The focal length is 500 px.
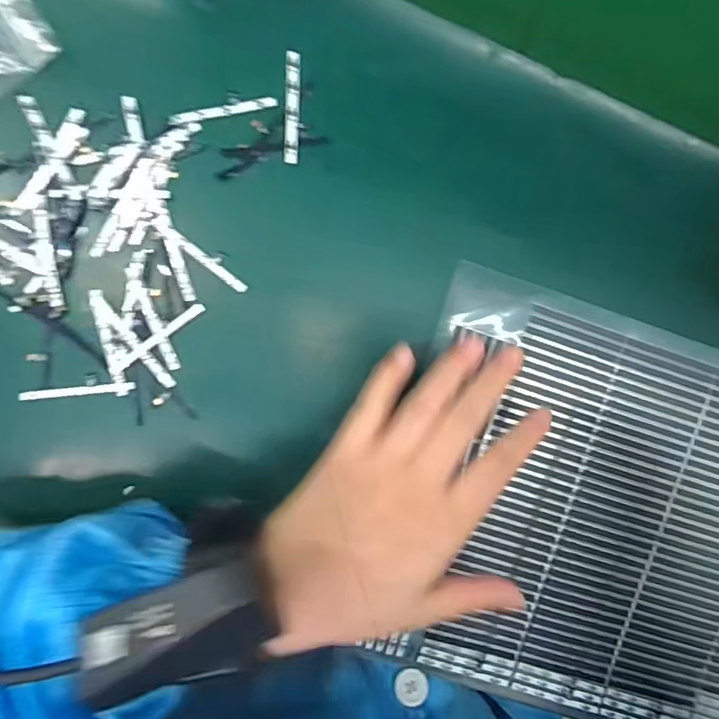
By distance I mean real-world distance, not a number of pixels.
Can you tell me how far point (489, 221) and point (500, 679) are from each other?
28.2 cm

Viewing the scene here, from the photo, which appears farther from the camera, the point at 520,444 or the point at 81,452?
the point at 81,452

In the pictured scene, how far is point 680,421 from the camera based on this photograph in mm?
297

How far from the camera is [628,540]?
29.8cm

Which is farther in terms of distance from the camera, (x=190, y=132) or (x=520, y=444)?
(x=190, y=132)

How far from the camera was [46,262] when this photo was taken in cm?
29.2

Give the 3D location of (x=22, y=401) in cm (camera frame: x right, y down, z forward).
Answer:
(-18.6, 2.5, 29.5)

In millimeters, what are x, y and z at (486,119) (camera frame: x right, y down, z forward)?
(74, -135, 294)

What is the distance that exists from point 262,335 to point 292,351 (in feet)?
0.064

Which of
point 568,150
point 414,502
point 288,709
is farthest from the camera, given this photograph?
point 568,150

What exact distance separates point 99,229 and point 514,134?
238mm

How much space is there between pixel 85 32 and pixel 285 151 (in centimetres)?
11.7

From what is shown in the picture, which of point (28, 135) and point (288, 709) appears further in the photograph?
point (28, 135)

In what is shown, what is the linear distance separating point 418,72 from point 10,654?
336mm

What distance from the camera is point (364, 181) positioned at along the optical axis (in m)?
0.300

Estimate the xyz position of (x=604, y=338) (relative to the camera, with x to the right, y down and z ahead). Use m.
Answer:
(0.149, -0.012, 0.296)

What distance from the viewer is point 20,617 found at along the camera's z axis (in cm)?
19.8

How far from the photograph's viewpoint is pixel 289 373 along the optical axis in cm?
30.3

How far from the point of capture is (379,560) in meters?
0.219

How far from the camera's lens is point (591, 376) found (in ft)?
0.973

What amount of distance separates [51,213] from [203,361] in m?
0.110

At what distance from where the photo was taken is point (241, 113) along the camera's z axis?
295 mm

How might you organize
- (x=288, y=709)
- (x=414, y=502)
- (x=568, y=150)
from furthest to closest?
(x=568, y=150) → (x=288, y=709) → (x=414, y=502)
